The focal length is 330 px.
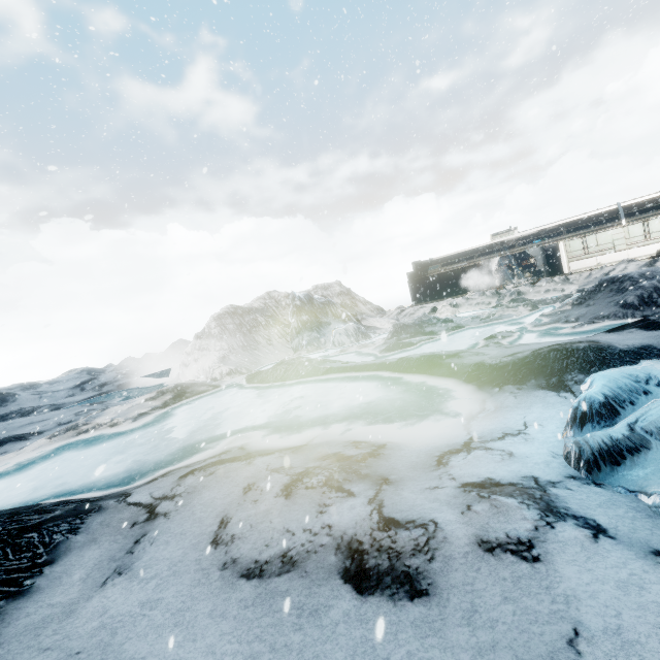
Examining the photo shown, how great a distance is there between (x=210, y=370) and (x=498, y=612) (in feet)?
71.6

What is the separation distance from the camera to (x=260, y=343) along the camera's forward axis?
26.8m

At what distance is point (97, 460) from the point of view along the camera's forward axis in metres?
11.5

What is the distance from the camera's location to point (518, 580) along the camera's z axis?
9.29 feet

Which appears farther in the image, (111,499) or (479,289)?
(479,289)

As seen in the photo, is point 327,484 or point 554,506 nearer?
point 554,506

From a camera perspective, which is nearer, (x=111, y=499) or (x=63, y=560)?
(x=63, y=560)

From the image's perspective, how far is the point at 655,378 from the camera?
5094 millimetres

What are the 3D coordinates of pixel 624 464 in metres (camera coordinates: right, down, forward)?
(3.56, 1.63, 3.99)

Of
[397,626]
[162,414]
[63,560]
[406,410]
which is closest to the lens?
[397,626]

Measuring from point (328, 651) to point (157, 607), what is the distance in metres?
2.18

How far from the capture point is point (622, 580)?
2.60 metres

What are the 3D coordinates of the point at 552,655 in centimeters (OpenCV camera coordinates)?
(153, 223, 227)

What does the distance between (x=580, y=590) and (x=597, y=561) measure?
375 millimetres

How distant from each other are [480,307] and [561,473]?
2461cm

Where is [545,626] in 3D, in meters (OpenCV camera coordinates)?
(1.59, 2.19, 2.44)

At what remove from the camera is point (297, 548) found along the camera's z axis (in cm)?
390

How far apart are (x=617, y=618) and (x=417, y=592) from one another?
1.44 metres

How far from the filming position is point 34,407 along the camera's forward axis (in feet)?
91.0

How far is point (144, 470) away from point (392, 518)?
8.15 meters

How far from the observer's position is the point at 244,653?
9.64ft

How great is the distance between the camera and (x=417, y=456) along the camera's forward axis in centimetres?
580

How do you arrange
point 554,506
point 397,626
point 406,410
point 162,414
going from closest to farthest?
point 397,626, point 554,506, point 406,410, point 162,414
